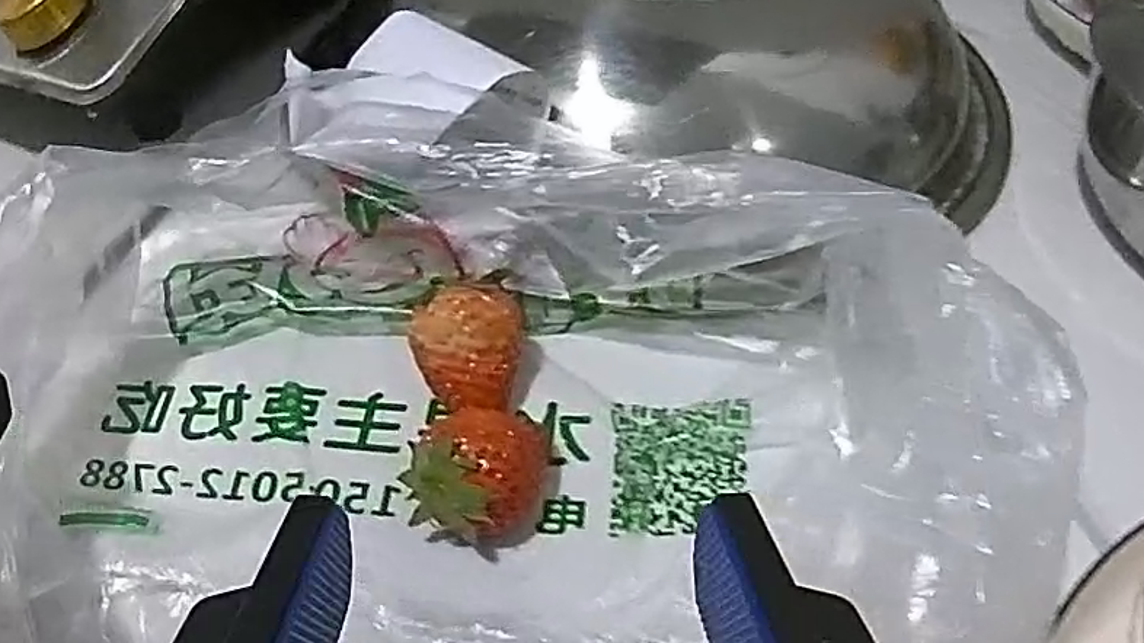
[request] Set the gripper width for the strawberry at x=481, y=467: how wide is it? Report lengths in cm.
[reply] 3.3 cm
